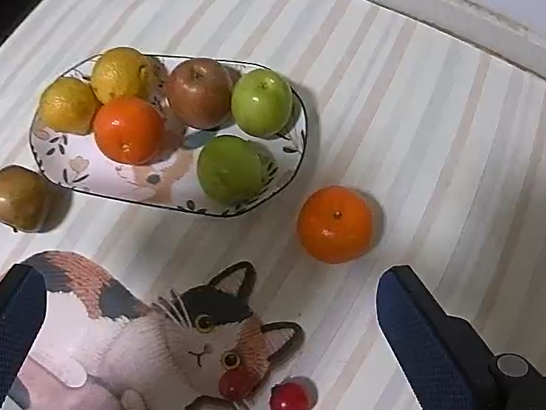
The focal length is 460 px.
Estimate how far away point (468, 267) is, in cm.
34.6
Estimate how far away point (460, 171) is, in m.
0.387
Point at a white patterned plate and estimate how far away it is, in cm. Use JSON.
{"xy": [71, 161], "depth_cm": 45.1}
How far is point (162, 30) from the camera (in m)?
0.523
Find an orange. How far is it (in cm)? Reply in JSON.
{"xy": [333, 218], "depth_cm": 34.4}
